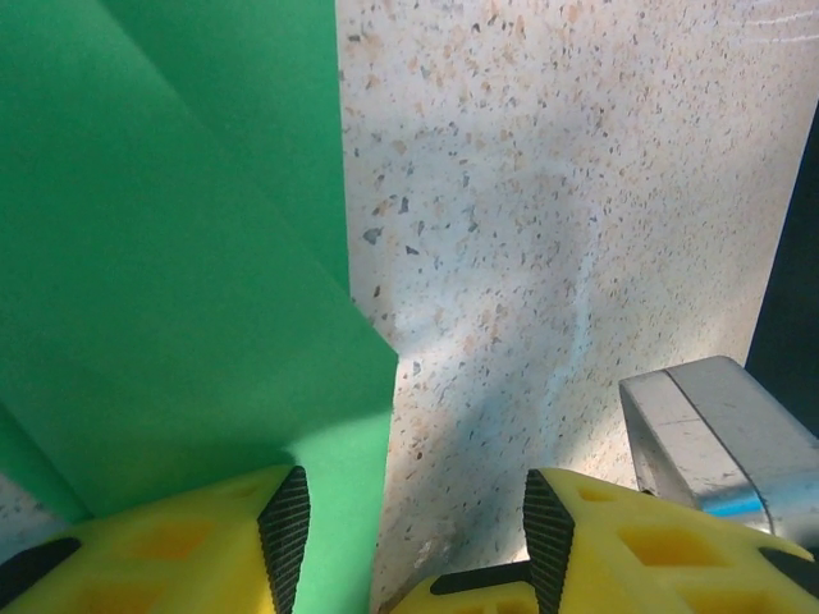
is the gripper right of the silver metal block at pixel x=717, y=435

No

